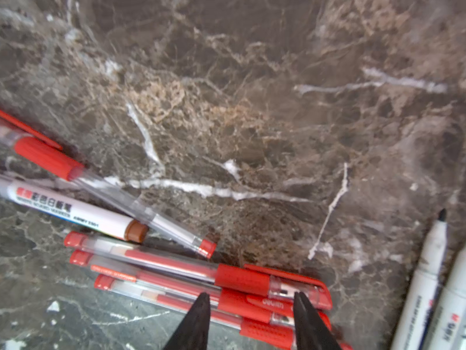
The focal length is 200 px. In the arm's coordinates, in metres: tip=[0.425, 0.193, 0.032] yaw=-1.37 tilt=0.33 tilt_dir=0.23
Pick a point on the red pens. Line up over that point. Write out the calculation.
Red pens: at (244, 283)
Spot straight below the gripper: (248, 269)
Offset right in the image ≈ -0.002 m
Offset up in the image ≈ -0.006 m
Image right, in the arm's axes = (cos(yaw), sin(yaw)) = (cos(-1.37), sin(-1.37)) = (0.199, -0.980)
Image up, in the arm's axes = (-sin(yaw), cos(yaw)) = (0.980, 0.199)
Move = offset right × image right + offset up × image up = -0.002 × (0.199, -0.980) + (-0.006) × (0.980, 0.199) = (-0.006, 0.001) m
Goal = tip + move = (0.425, 0.193) + (-0.006, 0.001) = (0.419, 0.194) m
Length of the move = √((-0.006)² + 0.001²) = 0.006 m
Already lined up (within 0.02 m)? 0.006 < 0.02, so yes
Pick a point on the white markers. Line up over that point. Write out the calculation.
White markers: at (444, 297)
Spot straight below the gripper: (248, 269)
Offset right in the image ≈ 0.111 m
Offset up in the image ≈ -0.016 m
Image right, in the arm's axes = (cos(yaw), sin(yaw)) = (cos(-1.37), sin(-1.37)) = (0.199, -0.980)
Image up, in the arm's axes = (-sin(yaw), cos(yaw)) = (0.980, 0.199)
Move = offset right × image right + offset up × image up = 0.111 × (0.199, -0.980) + (-0.016) × (0.980, 0.199) = (0.006, -0.112) m
Goal = tip + move = (0.425, 0.193) + (0.006, -0.112) = (0.431, 0.081) m
Length of the move = √(0.006² + (-0.112)²) = 0.112 m
Already lined up (within 0.02 m)? 0.112 ≥ 0.02, so no
